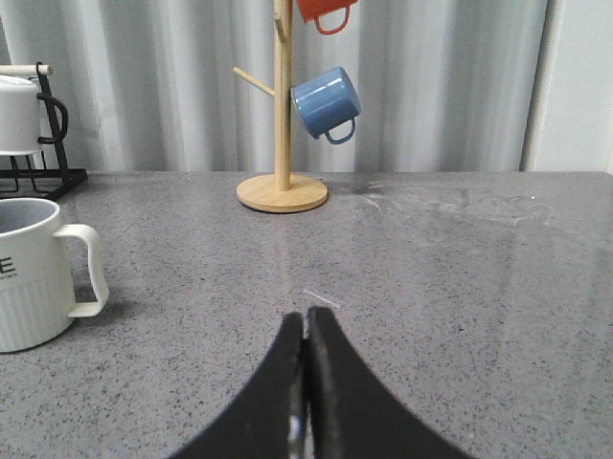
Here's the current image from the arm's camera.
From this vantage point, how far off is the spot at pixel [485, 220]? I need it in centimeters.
57.8 cm
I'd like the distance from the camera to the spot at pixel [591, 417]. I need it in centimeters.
28.9 cm
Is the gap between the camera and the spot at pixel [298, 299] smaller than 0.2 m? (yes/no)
No
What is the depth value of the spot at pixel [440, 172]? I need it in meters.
0.761 m
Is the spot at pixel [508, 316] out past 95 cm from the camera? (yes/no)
No
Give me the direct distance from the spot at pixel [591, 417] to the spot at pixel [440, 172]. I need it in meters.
0.513 m
